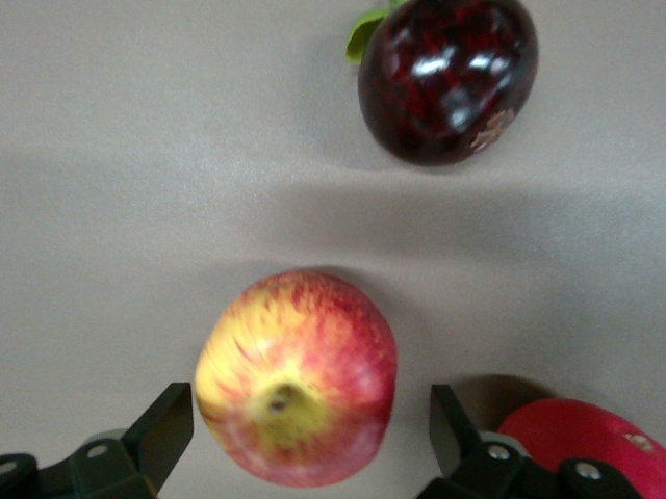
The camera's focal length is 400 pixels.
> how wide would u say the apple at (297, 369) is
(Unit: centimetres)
~6.7 centimetres
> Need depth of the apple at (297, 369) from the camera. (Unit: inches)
~5.0 inches
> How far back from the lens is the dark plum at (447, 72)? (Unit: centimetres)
~12.5 centimetres
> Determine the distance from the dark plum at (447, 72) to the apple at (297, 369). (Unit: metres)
~0.105 metres
